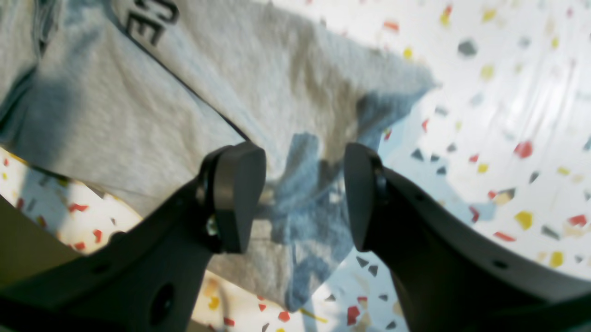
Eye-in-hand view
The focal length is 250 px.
Checking: how far is the point at column 138, row 94 from my camera right now? (in meters)
Answer: 0.211
Checking: how far is the point at column 495, row 42 from my camera right now? (in meters)
Answer: 0.188
Checking: how far is the point at column 486, row 29 from my camera right now? (in meters)
Answer: 0.189
Checking: how far is the point at column 220, row 316 from my camera right now? (in meters)
Answer: 0.203
Checking: how far is the point at column 78, row 78 from my camera right now? (in meters)
Answer: 0.212
Checking: how far is the point at column 440, row 155 from my camera right now? (in meters)
Answer: 0.189
